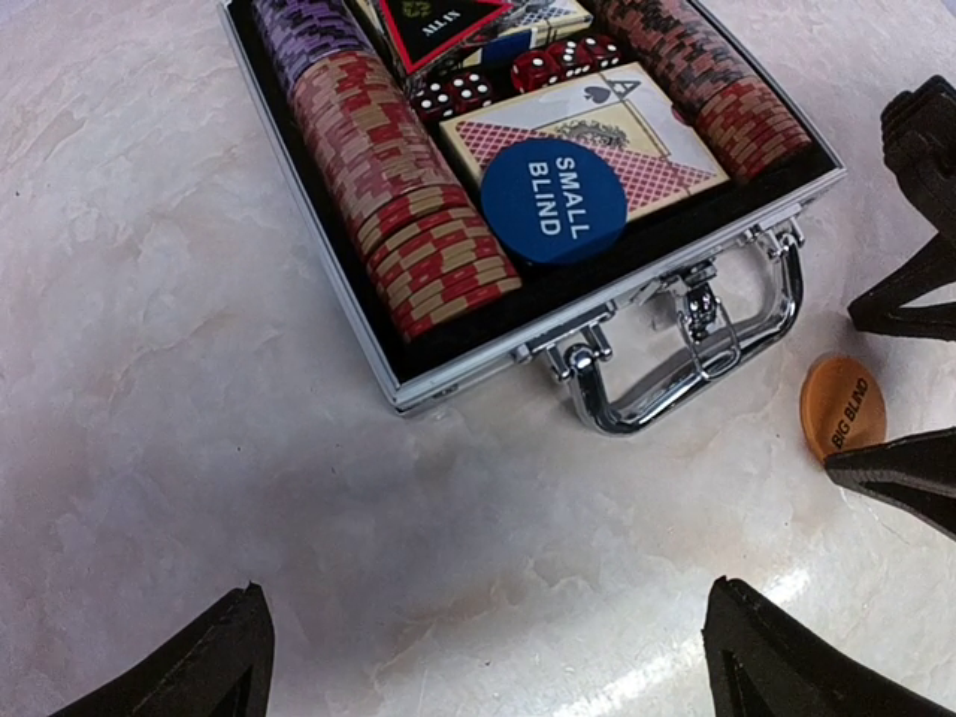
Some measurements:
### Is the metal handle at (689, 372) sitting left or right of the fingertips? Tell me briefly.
Right, as far as I can tell.

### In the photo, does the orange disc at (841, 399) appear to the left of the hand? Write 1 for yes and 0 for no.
0

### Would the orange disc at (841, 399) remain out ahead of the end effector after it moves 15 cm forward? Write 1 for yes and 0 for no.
0

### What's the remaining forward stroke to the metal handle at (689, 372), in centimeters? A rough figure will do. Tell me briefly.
Close to 9 cm.

